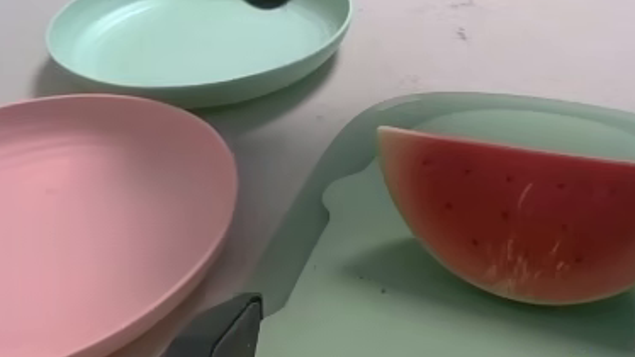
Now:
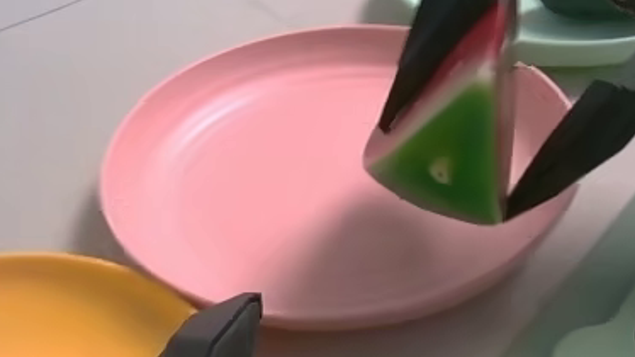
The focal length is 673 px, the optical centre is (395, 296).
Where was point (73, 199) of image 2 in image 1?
out of view
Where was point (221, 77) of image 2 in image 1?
out of view
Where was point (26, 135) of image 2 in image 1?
out of view
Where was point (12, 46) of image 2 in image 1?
out of view
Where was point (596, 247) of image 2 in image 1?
[268, 249]
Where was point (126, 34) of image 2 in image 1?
out of view
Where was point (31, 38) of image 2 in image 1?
out of view
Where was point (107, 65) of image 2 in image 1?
out of view
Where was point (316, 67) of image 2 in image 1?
out of view
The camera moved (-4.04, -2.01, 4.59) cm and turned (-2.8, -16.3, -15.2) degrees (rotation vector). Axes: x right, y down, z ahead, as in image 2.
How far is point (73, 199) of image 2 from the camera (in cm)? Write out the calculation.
Match in image 1: out of view, so can't triangulate
Depth by eye ≈ 31.5 cm
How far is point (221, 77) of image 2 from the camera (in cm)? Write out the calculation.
Match in image 1: out of view, so can't triangulate
Depth by eye ≈ 33.2 cm
